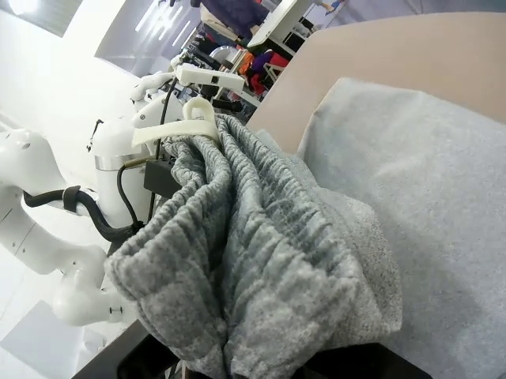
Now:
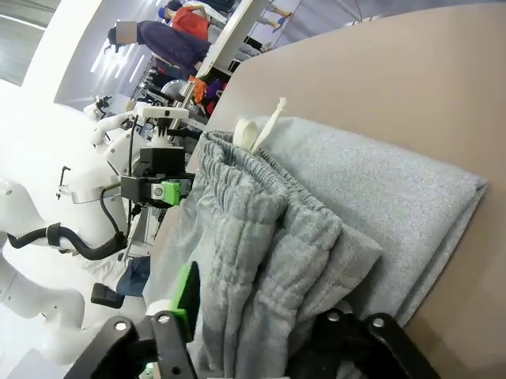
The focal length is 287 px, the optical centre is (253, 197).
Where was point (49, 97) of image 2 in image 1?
[89, 51]
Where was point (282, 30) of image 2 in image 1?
[335, 14]
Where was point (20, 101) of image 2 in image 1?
[60, 51]
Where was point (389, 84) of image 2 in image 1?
out of view
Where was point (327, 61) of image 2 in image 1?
[446, 40]
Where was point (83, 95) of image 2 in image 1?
[125, 53]
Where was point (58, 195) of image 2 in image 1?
[88, 148]
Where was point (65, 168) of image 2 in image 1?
[99, 121]
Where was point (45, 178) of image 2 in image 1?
[76, 129]
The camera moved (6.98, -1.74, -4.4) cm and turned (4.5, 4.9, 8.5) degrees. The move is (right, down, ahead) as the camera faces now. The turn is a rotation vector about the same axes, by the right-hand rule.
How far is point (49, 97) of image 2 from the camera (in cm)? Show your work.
Same point in image 1: (89, 51)
Lens distortion: too large to triangulate
Depth ≈ 307.4 cm
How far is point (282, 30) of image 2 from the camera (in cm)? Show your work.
Same point in image 1: (335, 14)
Lens distortion: too large to triangulate
Depth ≈ 372.6 cm
